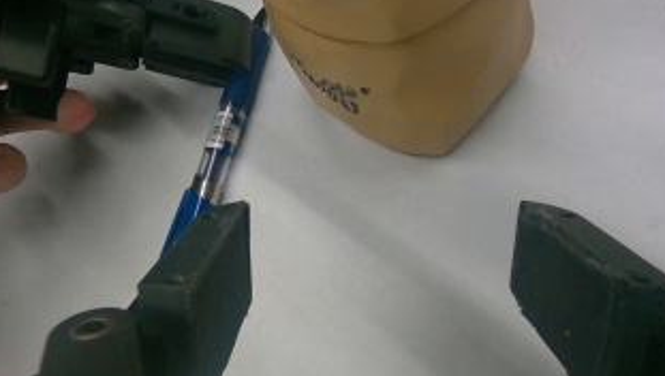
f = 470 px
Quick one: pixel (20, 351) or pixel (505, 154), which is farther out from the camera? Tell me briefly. Between pixel (505, 154) and pixel (20, 351), the more distant from the lens is pixel (20, 351).
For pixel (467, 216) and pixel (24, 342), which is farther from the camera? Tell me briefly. Given pixel (467, 216) and pixel (24, 342), the farther one from the lens is pixel (24, 342).
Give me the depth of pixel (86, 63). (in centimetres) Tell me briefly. The depth of pixel (86, 63) is 19.7 centimetres.
